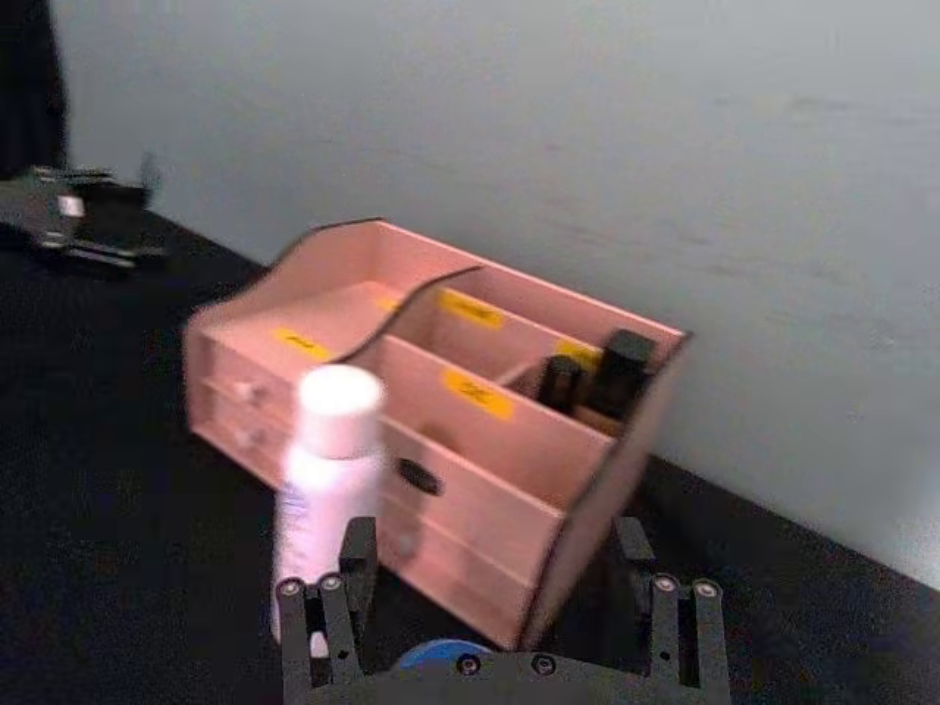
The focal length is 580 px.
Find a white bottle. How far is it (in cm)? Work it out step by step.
Pixel: (334, 458)
Endpoints: (278, 496), (376, 515)
Span in the image = sqrt((376 - 278)**2 + (515 - 496)**2) = 100 px
Real span ~ 4.3 cm
Distance = focal length * real span / span in the image = 580 * 4.3 / 100 = 24.9 cm
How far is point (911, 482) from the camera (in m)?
0.412
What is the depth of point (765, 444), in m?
0.459
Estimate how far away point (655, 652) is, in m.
0.118
